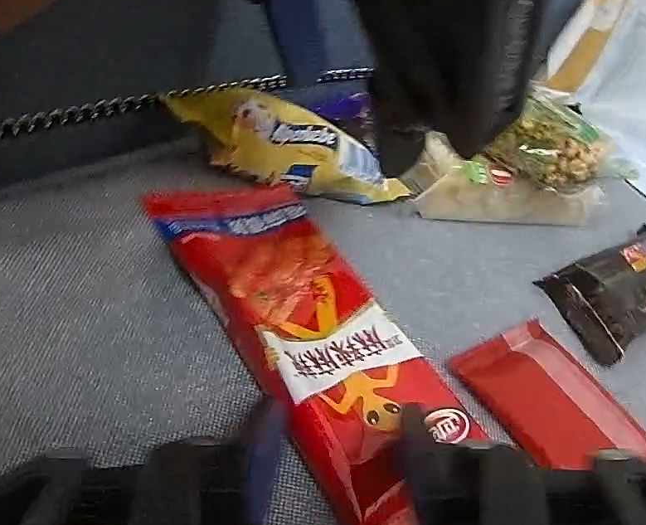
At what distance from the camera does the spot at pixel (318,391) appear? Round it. about 17cm
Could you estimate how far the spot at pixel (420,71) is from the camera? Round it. about 13cm
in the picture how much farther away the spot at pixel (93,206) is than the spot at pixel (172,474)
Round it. about 14cm
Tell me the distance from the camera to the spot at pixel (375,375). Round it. about 18cm
